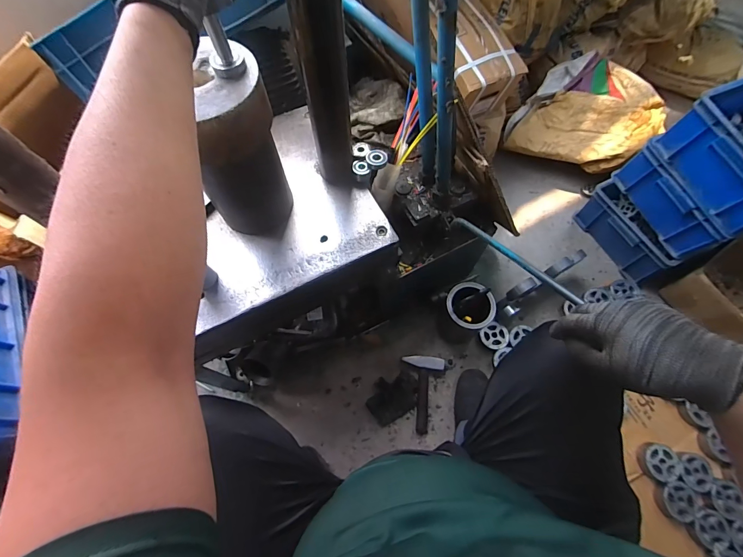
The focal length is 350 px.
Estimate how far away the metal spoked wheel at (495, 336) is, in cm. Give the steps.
Opposite edges: (478, 336), (509, 336)
Real size ≈ 8.7 cm
Size in the image = 509 - 478 = 31 px
Distance from the camera = focal length * real size / size in the image = 350 * 8.7 / 31 = 98.2 cm
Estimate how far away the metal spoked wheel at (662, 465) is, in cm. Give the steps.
Opposite edges: (639, 464), (680, 464)
Real size ≈ 9.4 cm
Size in the image = 680 - 639 = 41 px
Distance from the camera = focal length * real size / size in the image = 350 * 9.4 / 41 = 80.2 cm
